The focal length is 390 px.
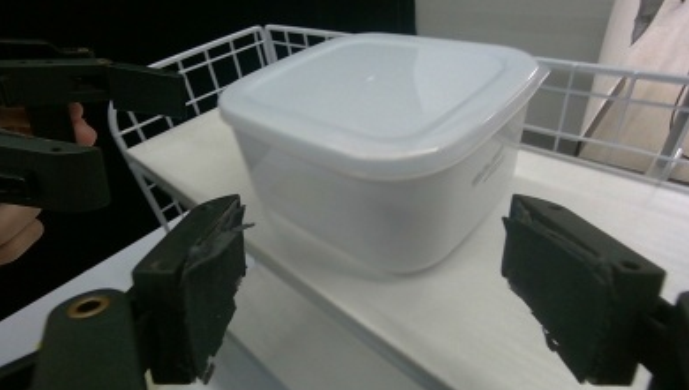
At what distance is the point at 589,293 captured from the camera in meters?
0.069

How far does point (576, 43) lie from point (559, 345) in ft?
5.101

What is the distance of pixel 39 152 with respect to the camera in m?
0.120

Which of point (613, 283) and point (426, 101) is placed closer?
point (613, 283)

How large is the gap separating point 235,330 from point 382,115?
305mm

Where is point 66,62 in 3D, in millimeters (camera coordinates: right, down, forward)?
(-139, -66, 190)

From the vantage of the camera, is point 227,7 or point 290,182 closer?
point 290,182

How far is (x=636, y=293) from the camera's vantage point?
0.211 ft

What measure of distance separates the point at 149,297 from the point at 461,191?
11.6 cm

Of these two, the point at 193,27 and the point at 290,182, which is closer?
the point at 290,182

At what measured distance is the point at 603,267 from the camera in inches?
2.62

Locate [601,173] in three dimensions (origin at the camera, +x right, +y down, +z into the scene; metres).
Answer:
(0.134, -0.011, 0.199)

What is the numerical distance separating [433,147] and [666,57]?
8.265 ft

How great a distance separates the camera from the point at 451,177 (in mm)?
138

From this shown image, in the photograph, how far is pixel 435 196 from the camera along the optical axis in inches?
5.41

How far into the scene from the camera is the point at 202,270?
73 millimetres

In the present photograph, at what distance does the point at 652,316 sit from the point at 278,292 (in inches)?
14.54

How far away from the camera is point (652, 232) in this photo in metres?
0.167

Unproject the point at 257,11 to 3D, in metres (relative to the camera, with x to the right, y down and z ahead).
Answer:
(-0.251, -0.526, 1.097)

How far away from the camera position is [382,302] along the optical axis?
0.504 feet

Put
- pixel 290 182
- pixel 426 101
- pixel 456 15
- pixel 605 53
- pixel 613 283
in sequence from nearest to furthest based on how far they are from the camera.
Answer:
pixel 613 283, pixel 426 101, pixel 290 182, pixel 605 53, pixel 456 15

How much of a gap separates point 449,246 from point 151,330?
0.124 meters

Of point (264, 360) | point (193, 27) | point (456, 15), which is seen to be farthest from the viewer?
point (456, 15)
